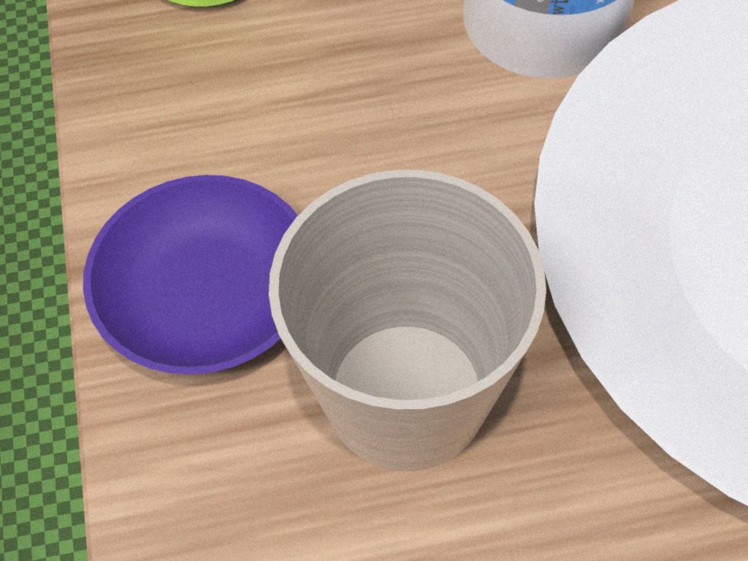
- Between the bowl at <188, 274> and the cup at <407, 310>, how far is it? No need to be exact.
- about 9 centimetres
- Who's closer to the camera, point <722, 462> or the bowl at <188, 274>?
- point <722, 462>
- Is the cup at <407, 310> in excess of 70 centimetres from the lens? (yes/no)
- no
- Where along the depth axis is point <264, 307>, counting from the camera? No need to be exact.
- about 44 centimetres
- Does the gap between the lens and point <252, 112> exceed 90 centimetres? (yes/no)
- no
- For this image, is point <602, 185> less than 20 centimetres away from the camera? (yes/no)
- no
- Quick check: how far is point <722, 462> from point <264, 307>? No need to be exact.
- about 18 centimetres
